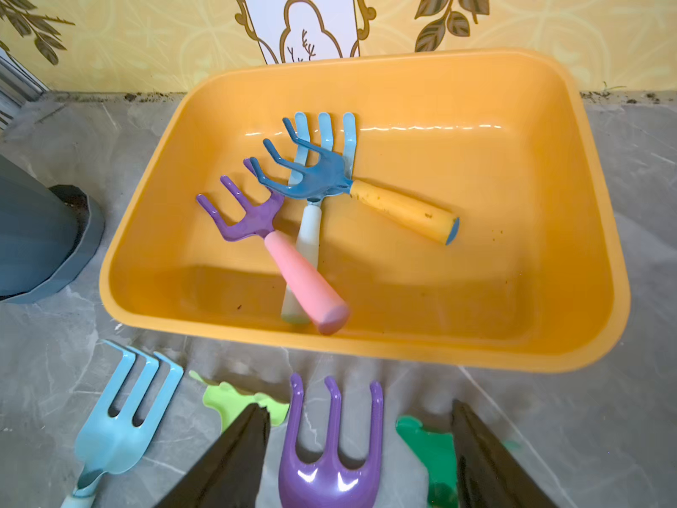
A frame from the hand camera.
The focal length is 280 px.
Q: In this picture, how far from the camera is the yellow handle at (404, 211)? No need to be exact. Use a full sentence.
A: Seen from the camera, the yellow handle at (404, 211) lies at a depth of 0.25 m.
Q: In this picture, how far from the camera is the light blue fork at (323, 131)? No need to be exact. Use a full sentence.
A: Seen from the camera, the light blue fork at (323, 131) lies at a depth of 0.31 m.
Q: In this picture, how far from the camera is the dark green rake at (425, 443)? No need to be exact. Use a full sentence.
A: Seen from the camera, the dark green rake at (425, 443) lies at a depth of 0.20 m.
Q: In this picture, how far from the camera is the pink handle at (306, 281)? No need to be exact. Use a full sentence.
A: Seen from the camera, the pink handle at (306, 281) lies at a depth of 0.20 m.
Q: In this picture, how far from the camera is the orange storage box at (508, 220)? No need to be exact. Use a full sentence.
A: Seen from the camera, the orange storage box at (508, 220) lies at a depth of 0.25 m.
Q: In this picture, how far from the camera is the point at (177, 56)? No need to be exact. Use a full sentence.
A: Seen from the camera, the point at (177, 56) lies at a depth of 0.40 m.
